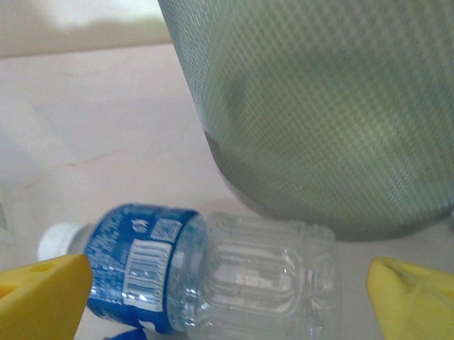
distance from fingertips to the blue label at (130, 248)?
=> 5.7cm.
distance from fingertips to the white-capped blue-labelled bottle at (221, 276)?
=> 3.2cm.
